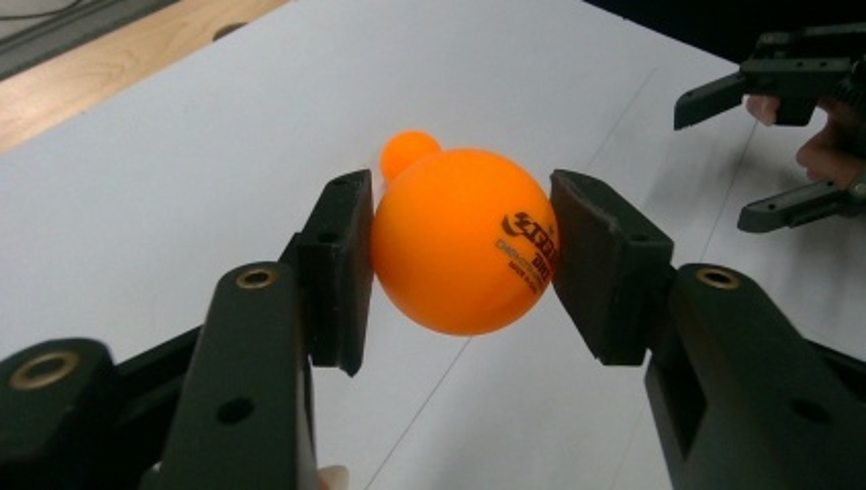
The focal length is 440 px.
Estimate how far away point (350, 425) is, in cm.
20.8
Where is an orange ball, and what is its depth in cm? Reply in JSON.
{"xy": [413, 143], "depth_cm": 26.1}
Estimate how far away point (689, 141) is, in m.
0.35
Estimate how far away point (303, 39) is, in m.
0.37
